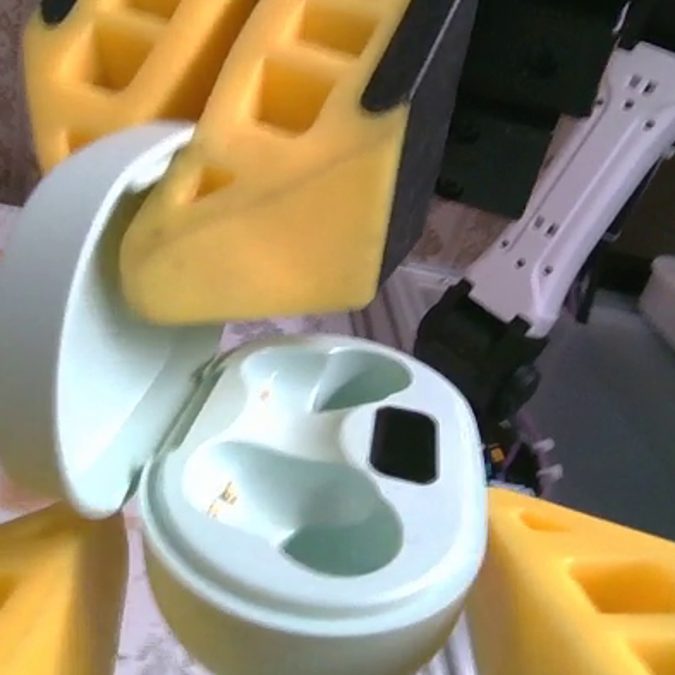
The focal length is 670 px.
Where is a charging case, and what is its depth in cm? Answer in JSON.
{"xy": [303, 471], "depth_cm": 7.7}
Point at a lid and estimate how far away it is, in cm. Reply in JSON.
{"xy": [86, 382], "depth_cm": 6.7}
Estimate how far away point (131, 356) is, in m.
0.08
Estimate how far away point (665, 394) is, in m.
0.73
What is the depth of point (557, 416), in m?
0.64
